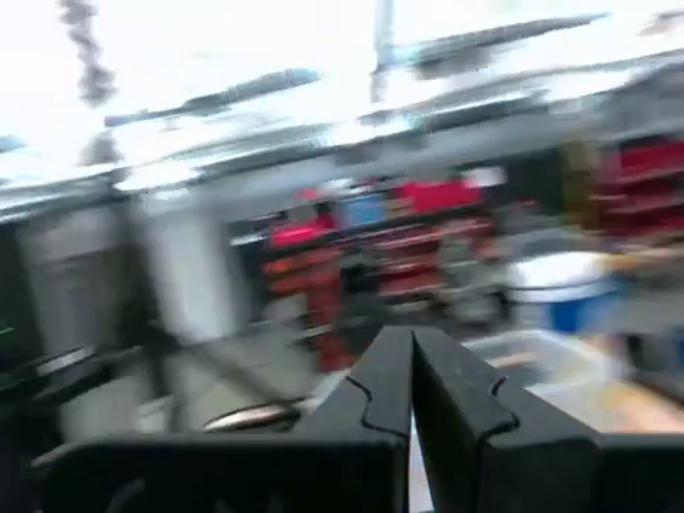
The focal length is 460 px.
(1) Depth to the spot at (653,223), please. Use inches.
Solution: 128.8
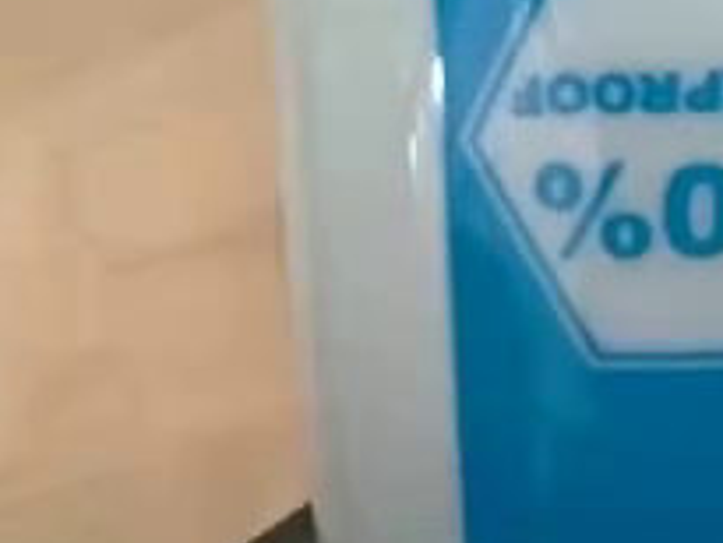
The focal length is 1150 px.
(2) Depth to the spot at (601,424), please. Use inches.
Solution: 2.4
